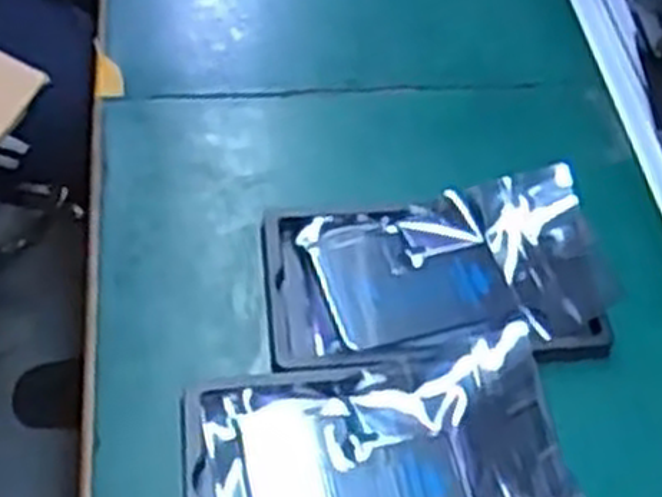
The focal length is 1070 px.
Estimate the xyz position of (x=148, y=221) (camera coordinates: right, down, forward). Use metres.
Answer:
(-0.091, -0.014, 0.544)

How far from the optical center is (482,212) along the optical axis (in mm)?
547

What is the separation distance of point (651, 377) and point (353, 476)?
0.496 ft

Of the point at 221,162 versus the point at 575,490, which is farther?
the point at 221,162

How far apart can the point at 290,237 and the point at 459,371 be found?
0.114 m

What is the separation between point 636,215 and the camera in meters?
0.558

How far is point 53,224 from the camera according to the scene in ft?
4.252

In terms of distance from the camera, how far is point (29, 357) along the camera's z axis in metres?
1.296

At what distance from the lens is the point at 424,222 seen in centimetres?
54.7

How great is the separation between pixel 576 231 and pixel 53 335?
895 millimetres

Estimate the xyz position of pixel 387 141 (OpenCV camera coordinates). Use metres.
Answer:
(0.031, -0.059, 0.585)

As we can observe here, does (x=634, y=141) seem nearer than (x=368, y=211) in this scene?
No

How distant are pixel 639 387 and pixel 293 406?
0.162 meters

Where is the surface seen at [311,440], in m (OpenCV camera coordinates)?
(-0.008, 0.082, 0.476)

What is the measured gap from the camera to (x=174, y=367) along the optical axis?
1.627 ft

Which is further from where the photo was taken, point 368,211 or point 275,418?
point 368,211

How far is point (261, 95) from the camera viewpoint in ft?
1.982

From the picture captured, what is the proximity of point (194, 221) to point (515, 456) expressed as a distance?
19.6 cm

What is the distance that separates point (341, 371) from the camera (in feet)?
1.604

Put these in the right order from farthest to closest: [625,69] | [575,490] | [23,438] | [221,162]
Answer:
[23,438] > [625,69] > [221,162] > [575,490]

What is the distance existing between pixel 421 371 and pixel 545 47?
0.246m

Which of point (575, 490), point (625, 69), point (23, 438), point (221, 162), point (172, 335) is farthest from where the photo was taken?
point (23, 438)

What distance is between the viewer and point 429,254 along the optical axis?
21.23 inches
